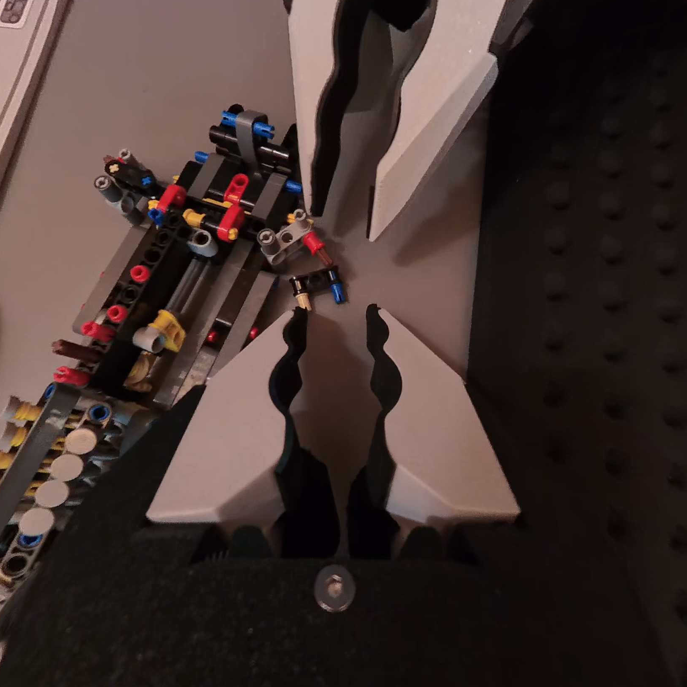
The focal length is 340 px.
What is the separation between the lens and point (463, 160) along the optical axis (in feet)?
0.59

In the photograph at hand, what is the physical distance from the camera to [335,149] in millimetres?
136

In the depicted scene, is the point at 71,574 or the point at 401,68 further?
the point at 401,68

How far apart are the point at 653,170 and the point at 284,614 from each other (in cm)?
22.0

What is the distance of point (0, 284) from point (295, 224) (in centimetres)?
13.7

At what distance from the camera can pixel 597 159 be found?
0.521 feet

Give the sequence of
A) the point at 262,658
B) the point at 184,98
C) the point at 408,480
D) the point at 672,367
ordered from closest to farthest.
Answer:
the point at 262,658
the point at 408,480
the point at 672,367
the point at 184,98

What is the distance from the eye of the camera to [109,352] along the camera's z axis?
11.5cm

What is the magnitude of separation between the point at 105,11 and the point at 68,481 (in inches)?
9.78

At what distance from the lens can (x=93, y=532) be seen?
0.192ft

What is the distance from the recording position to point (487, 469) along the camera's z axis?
0.234ft

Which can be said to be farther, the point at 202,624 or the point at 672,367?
the point at 672,367

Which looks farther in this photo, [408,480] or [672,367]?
[672,367]

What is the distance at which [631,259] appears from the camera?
14.6 cm

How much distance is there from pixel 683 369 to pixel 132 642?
18.8 centimetres

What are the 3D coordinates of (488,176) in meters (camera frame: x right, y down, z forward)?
(0.072, -0.082, 0.170)

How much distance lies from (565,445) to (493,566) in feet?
0.30

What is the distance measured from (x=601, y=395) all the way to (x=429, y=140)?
0.374 ft

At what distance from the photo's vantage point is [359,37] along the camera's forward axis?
12.2 cm

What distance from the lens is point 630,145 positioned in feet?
0.53

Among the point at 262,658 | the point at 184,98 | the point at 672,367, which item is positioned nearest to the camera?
the point at 262,658

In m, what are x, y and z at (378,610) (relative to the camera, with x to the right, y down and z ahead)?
(0.005, 0.037, 0.046)

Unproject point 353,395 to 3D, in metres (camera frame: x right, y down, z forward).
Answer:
(0.004, 0.023, 0.147)
